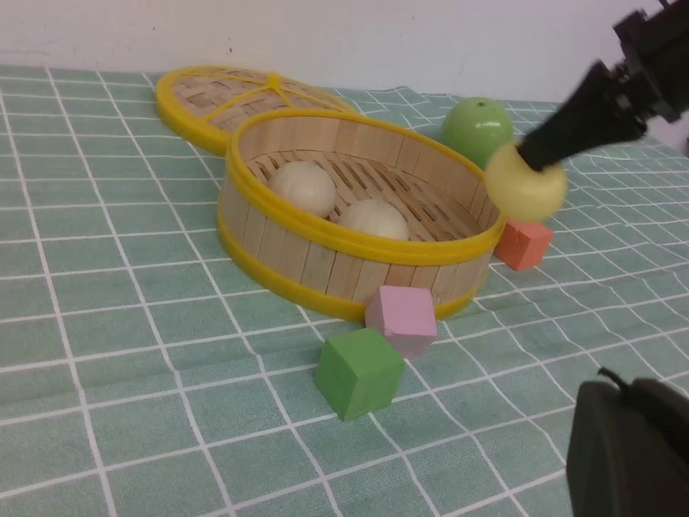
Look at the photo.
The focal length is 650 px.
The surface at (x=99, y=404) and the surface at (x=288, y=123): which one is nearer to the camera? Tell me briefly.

The surface at (x=99, y=404) is closer.

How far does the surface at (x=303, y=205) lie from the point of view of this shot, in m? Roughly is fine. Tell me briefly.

Around 0.46 metres.

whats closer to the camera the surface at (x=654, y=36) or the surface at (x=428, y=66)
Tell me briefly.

The surface at (x=654, y=36) is the nearer one.

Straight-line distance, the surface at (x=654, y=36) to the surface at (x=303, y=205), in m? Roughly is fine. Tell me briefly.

I get 0.24 metres.

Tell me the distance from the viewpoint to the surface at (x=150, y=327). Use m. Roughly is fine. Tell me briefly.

0.39 metres, roughly.

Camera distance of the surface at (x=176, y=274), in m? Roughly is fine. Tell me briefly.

Estimated at 0.44 metres.

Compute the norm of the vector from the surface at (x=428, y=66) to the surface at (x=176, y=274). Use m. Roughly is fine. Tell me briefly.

Best guess: 0.58 metres.

